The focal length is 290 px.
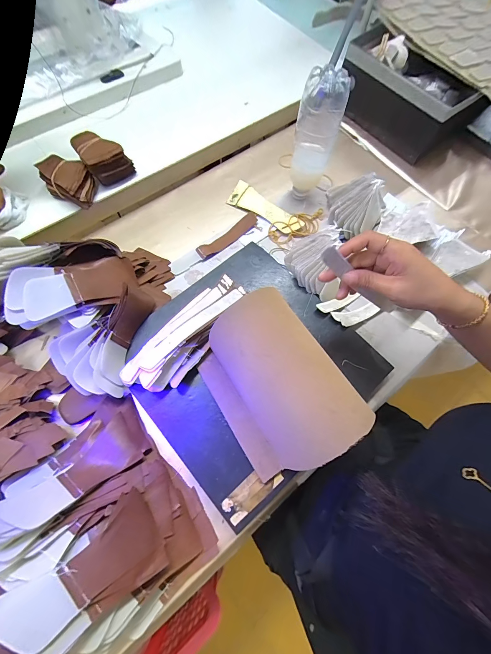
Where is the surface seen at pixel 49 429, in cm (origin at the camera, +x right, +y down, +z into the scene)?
(-25.6, 13.4, 37.2)

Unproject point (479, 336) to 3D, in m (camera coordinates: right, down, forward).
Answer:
(0.276, 0.011, 0.336)

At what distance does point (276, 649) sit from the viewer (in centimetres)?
89.3

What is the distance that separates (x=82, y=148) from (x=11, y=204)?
147mm

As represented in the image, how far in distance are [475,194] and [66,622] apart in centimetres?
89.3

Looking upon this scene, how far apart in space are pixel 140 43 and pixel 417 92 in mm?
590

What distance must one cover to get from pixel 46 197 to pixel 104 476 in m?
0.47

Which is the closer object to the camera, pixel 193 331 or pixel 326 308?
pixel 193 331

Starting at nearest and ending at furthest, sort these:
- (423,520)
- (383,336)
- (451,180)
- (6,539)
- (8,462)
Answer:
1. (423,520)
2. (6,539)
3. (8,462)
4. (383,336)
5. (451,180)

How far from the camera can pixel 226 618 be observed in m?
0.93

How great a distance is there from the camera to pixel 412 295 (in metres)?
0.30

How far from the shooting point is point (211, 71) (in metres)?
1.07

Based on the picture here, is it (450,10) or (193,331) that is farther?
(450,10)

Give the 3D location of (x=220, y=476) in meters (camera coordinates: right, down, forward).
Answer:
(-0.032, 0.192, 0.365)

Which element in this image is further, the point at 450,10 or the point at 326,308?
the point at 450,10

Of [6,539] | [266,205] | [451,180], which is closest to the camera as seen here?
[6,539]

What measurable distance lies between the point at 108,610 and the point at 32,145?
673 millimetres

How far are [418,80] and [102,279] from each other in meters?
0.72

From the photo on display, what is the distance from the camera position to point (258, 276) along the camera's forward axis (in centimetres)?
46.8

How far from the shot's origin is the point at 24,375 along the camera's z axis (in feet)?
1.35

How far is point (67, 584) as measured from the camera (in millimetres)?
272

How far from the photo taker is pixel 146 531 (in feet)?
1.06

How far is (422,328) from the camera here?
1.515 feet
